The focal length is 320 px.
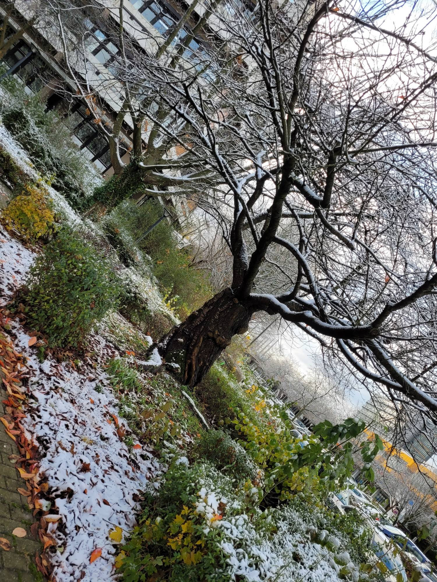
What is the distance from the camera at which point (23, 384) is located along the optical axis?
3100mm

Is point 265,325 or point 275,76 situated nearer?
point 275,76

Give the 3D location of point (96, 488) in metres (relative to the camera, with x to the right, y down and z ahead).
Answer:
(-1.09, 1.76, 2.87)

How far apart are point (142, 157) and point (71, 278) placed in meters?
8.33

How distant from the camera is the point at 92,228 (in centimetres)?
955

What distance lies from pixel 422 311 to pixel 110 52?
650 centimetres

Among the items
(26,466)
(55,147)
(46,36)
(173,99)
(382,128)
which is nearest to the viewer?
(26,466)

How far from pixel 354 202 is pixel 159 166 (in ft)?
21.4

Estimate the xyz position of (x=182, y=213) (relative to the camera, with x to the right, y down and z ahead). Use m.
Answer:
(-1.95, -4.22, 17.42)

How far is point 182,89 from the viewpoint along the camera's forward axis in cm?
523

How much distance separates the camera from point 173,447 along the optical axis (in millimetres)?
4211

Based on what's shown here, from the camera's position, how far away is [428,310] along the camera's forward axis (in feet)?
13.4

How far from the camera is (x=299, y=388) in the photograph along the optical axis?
3020 cm

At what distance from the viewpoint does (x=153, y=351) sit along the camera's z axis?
6.37 metres

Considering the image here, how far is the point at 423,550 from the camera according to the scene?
20.1m

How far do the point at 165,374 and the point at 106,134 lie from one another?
9.67 meters

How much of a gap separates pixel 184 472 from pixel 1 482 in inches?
58.2

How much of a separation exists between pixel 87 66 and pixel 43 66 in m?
3.80

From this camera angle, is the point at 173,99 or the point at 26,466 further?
the point at 173,99

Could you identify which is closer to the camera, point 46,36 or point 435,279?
point 435,279

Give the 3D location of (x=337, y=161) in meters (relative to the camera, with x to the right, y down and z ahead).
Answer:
(1.40, -1.52, 3.78)

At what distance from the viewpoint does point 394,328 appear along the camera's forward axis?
287cm

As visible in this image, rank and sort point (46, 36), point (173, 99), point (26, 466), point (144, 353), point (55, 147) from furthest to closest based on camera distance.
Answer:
point (46, 36)
point (55, 147)
point (144, 353)
point (173, 99)
point (26, 466)
